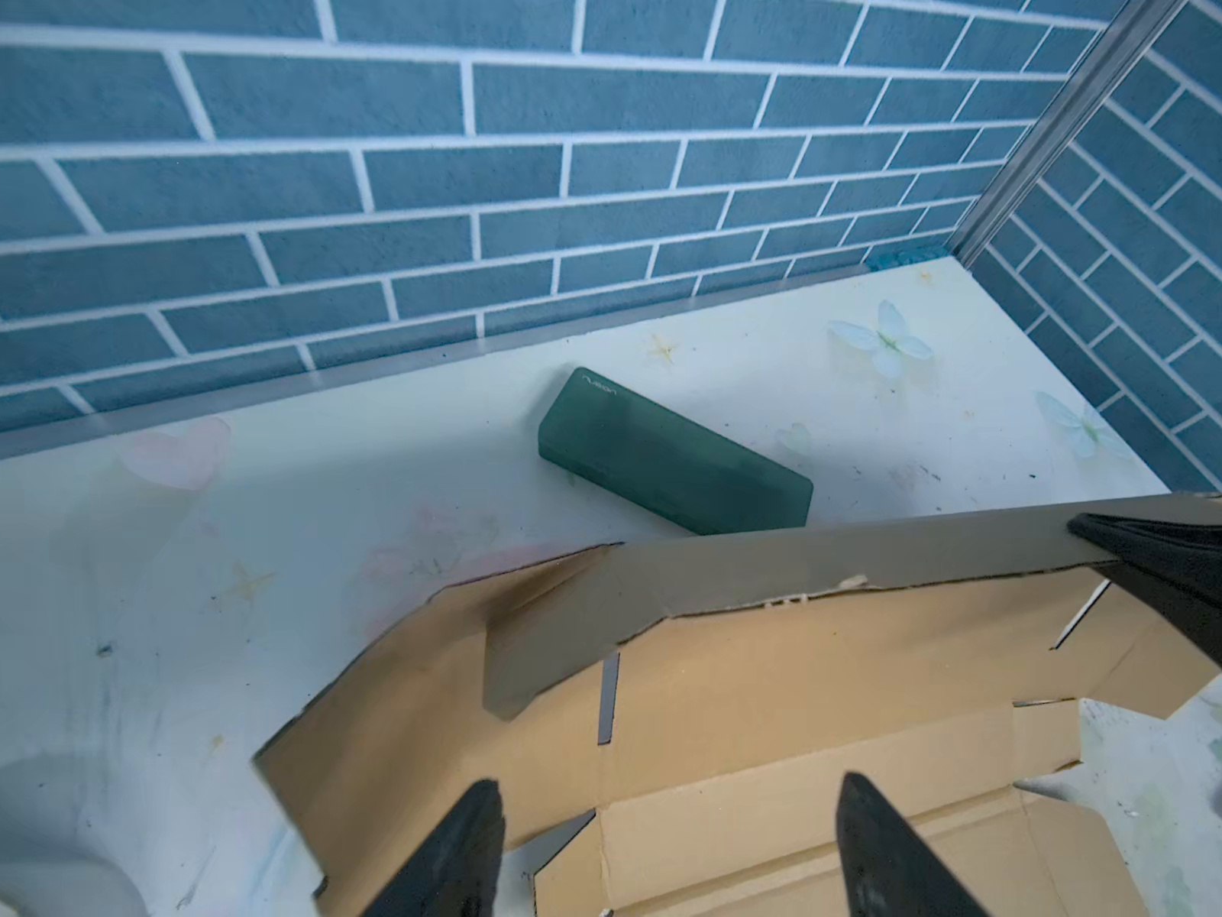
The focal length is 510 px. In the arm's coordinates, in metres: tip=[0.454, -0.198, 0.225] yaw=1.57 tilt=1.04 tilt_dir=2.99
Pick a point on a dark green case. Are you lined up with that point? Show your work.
Dark green case: pixel (674, 461)
Spot straight below the gripper: (560, 831)
Offset right in the image: about 0.057 m
Offset up in the image: about 0.210 m
Image right, in the arm's axes = (cos(yaw), sin(yaw)) = (cos(1.57), sin(1.57)) = (0.001, 1.000)
Image up, in the arm's axes = (-sin(yaw), cos(yaw)) = (-1.000, 0.001)
Move = offset right * image right + offset up * image up = 0.057 * (0.001, 1.000) + 0.210 * (-1.000, 0.001) = (-0.210, 0.057) m
Goal = tip + move = (0.454, -0.198) + (-0.210, 0.057) = (0.244, -0.141) m
Length of the move = sqrt((-0.210)^2 + 0.057^2) = 0.218 m
Lined up (within 0.02 m)? 0.218 >= 0.02, so no
